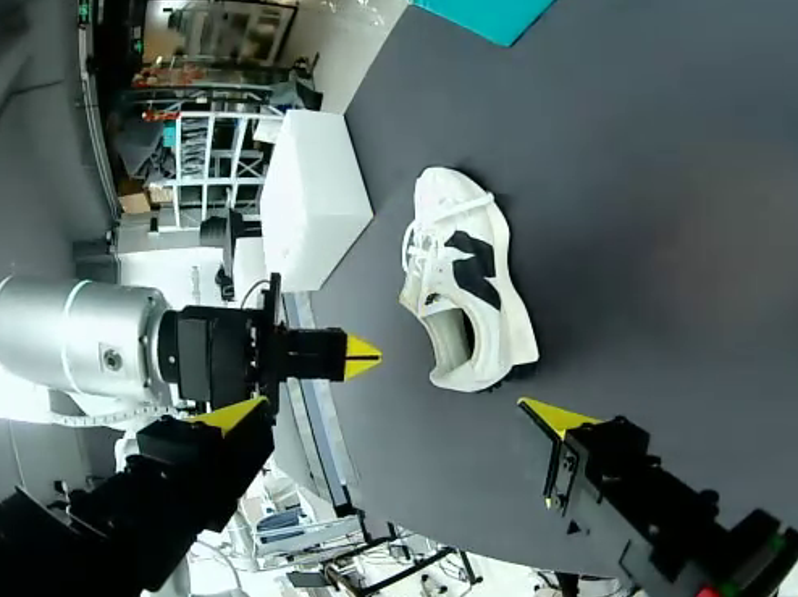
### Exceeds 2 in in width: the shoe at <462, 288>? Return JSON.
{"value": true}

